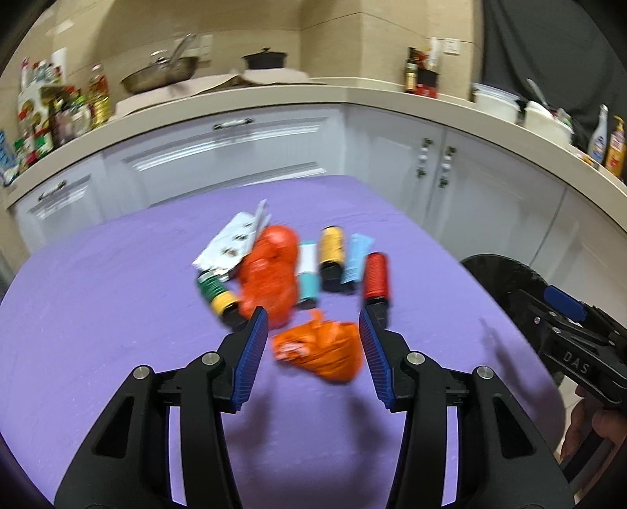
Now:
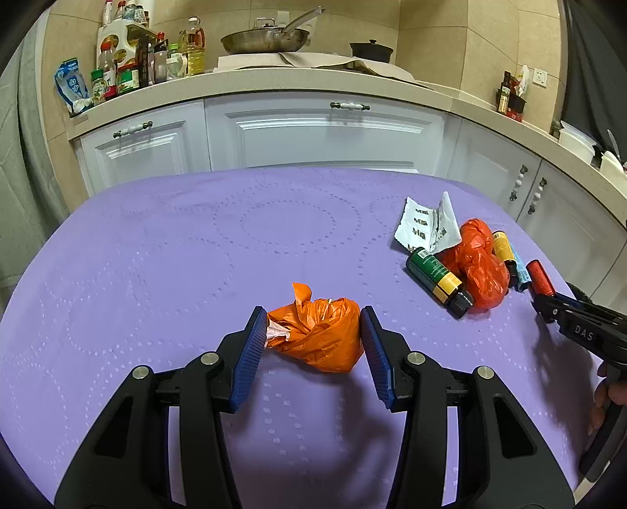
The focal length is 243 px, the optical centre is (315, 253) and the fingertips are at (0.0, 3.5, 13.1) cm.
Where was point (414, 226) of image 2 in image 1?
[227, 245]
